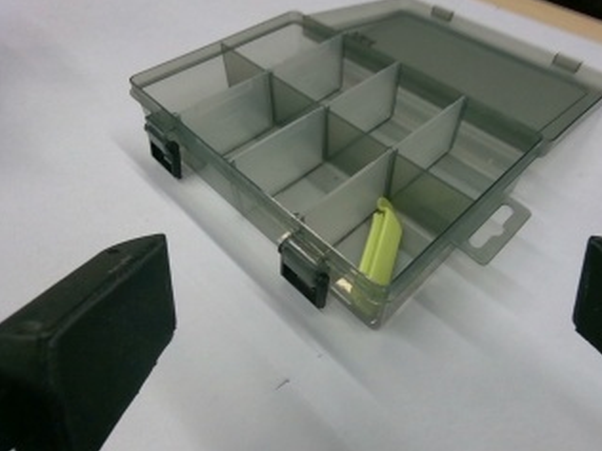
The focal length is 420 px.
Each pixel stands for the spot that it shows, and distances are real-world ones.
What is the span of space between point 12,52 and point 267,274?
1.003 ft

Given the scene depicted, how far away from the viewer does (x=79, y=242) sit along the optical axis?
0.226 metres

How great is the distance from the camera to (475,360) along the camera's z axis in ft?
0.570

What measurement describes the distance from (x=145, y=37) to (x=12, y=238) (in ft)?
0.702

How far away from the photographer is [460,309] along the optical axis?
189mm

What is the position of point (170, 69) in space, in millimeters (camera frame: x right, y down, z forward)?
(-78, -95, 258)

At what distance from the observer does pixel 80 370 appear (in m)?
0.063

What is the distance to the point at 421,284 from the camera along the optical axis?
197mm

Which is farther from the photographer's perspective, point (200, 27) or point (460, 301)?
point (200, 27)

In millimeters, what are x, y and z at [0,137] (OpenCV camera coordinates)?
(-192, -57, 283)

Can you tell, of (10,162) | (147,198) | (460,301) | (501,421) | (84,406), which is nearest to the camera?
(84,406)

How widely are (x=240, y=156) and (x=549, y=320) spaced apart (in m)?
0.165

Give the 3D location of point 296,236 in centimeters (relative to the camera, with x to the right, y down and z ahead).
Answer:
(-0.2, 0.5, 17.7)

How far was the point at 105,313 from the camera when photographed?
69 mm

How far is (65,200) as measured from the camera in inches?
9.69

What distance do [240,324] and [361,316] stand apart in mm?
55

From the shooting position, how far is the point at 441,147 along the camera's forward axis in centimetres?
24.2

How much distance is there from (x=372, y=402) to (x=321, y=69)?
20.9 cm

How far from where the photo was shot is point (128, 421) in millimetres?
168

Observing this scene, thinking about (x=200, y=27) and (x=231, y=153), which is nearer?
(x=231, y=153)

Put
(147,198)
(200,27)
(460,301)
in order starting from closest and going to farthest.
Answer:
(460,301) < (147,198) < (200,27)

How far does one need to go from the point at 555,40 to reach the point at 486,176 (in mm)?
199

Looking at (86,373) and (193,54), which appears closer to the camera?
(86,373)
